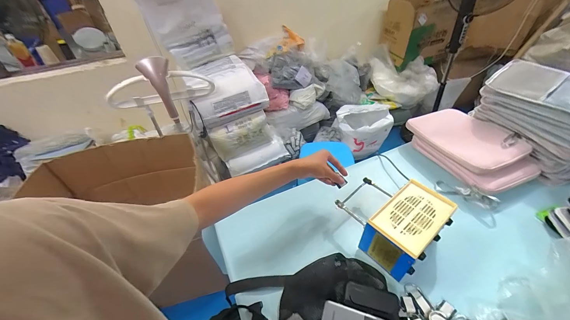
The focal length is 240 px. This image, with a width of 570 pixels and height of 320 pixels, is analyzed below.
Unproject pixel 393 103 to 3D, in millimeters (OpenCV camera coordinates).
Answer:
(842, -438, 1886)

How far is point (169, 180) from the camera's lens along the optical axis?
4.062 feet

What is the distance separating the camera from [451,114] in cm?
83.0

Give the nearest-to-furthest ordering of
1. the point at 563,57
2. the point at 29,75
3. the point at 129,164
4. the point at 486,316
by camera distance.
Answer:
the point at 486,316, the point at 129,164, the point at 29,75, the point at 563,57

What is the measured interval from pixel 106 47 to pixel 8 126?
777 mm

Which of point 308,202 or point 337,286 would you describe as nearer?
point 337,286

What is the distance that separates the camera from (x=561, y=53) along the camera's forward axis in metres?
1.860

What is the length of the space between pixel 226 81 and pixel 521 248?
1.266 meters

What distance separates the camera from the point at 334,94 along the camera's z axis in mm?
1783

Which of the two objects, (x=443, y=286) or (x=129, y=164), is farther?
(x=129, y=164)

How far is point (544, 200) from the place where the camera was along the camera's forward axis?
2.206 feet

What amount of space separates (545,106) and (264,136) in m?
1.119

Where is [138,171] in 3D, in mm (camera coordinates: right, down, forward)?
(-712, 56, 1183)

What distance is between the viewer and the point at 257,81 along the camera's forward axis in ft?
4.294

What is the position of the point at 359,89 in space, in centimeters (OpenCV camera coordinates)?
(56.8, -53.8, 185.6)

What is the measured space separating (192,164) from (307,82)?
0.891m

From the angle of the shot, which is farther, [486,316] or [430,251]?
[430,251]

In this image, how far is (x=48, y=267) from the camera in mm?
201

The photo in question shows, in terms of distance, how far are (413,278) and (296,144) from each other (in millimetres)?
1095

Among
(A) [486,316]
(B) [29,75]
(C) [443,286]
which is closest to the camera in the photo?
(A) [486,316]

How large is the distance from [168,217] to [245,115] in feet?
3.367

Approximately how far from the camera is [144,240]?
311 mm

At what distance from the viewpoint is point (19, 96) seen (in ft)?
4.367
